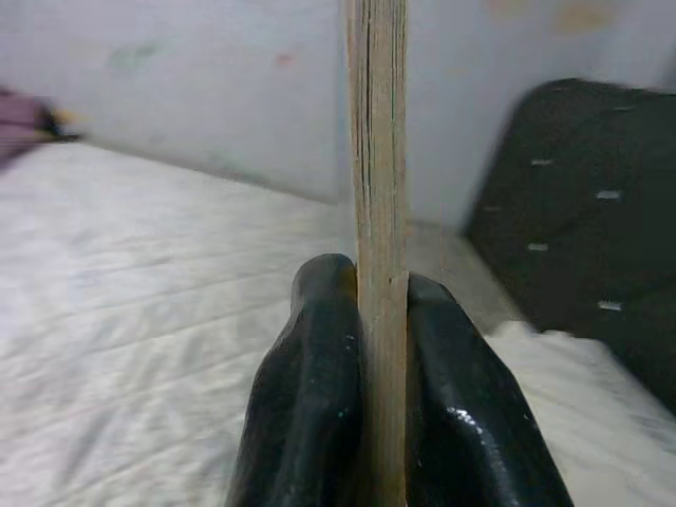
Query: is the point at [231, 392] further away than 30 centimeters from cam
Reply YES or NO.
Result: YES.
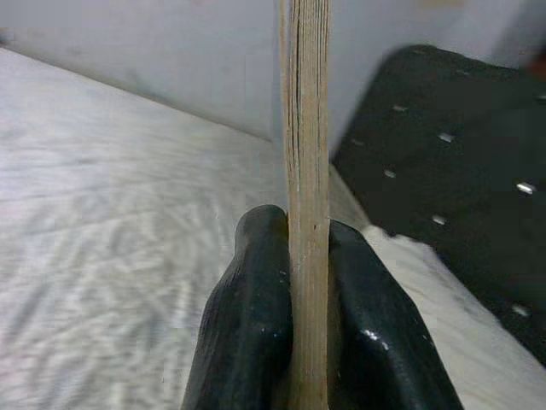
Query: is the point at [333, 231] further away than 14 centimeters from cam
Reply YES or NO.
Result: NO.
